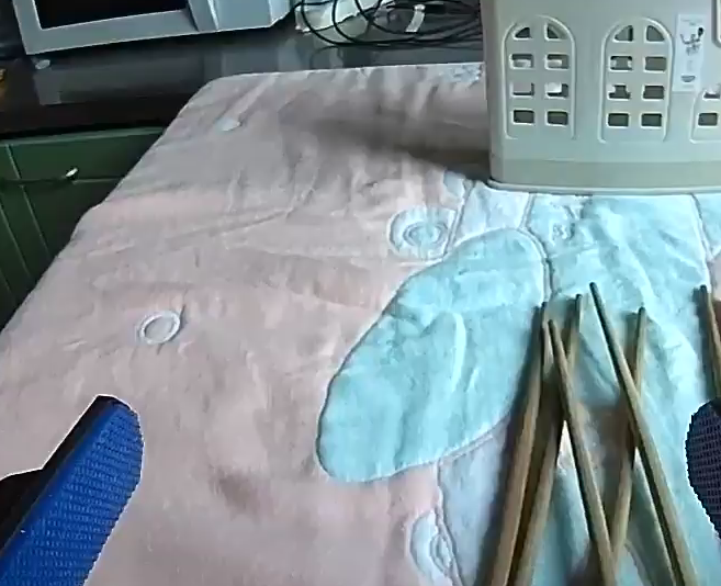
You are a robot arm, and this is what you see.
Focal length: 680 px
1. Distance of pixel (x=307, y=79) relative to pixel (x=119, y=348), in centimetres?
38.7 centimetres
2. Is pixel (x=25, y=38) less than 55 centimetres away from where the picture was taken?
No
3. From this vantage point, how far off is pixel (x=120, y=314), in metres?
0.385 metres
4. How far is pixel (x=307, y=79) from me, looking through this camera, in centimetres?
65.0 centimetres
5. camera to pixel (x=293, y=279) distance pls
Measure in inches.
15.4 inches
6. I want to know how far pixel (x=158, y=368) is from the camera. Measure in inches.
13.6 inches
